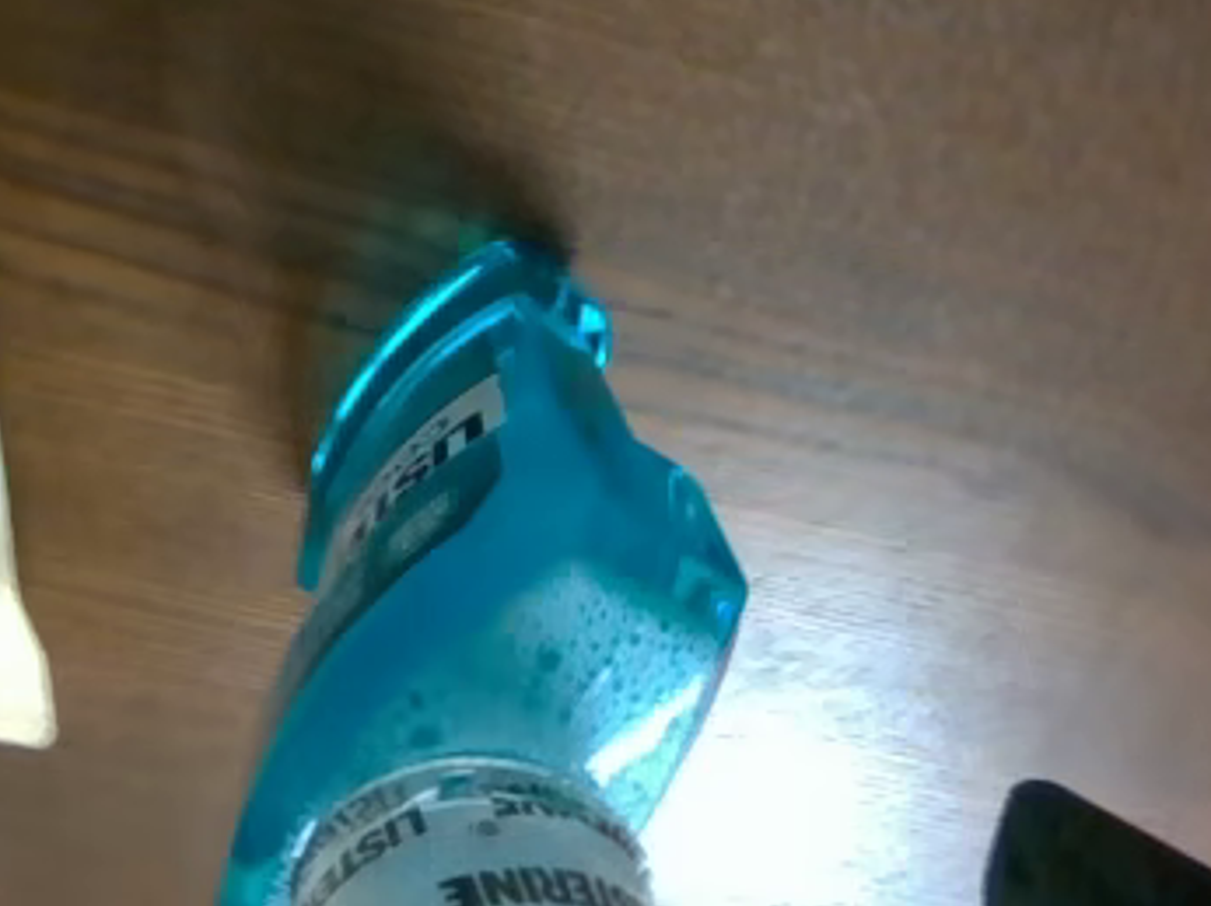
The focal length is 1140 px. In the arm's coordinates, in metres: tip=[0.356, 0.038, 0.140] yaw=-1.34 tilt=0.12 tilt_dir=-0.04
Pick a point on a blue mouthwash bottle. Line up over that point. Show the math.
Blue mouthwash bottle: at (516, 512)
Where the gripper would land: (446, 838)
Error right in the picture ≈ 0.008 m
Error up in the picture ≈ 0.017 m
Picture right, in the arm's axes = (cos(yaw), sin(yaw)) = (cos(-1.34), sin(-1.34)) = (0.229, -0.973)
Picture up, in the arm's axes = (-sin(yaw), cos(yaw)) = (0.973, 0.229)
Move = error right × picture right + error up × picture up = 0.008 × (0.229, -0.973) + 0.017 × (0.973, 0.229) = (0.018, -0.004) m
New position = tip + move = (0.356, 0.038) + (0.018, -0.004) = (0.374, 0.034) m
Length of the move = √(0.018² + (-0.004)²) = 0.018 m
Lined up before moving (within 0.02 m)? 0.018 < 0.02, so yes
